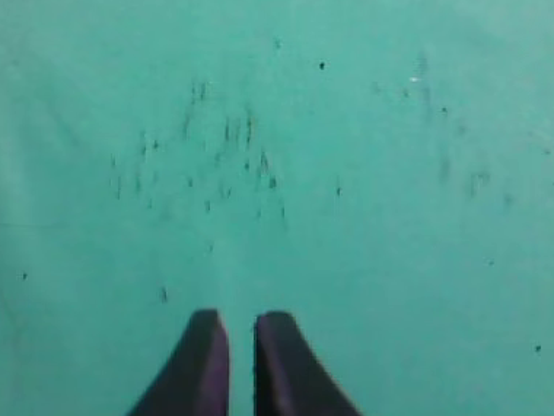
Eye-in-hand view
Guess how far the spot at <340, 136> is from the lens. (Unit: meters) 0.247 m.
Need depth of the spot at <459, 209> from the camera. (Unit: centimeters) 24.4 cm.
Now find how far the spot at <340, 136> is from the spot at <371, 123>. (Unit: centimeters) 1.1 cm.
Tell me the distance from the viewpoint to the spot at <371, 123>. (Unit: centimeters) 24.7 cm.
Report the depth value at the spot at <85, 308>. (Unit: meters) 0.242 m.
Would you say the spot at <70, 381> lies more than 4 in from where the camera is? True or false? True.
